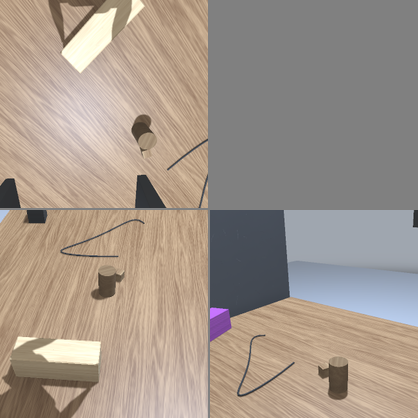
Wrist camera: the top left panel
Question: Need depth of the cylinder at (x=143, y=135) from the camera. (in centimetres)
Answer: 34.9 cm

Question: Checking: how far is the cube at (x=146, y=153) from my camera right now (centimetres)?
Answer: 40.2 cm

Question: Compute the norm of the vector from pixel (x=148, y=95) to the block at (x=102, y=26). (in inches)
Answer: 6.3 in

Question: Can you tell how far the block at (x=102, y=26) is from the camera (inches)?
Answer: 12.0 in

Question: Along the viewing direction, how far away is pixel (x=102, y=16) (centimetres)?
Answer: 30.1 cm

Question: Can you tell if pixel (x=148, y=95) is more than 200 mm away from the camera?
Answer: yes

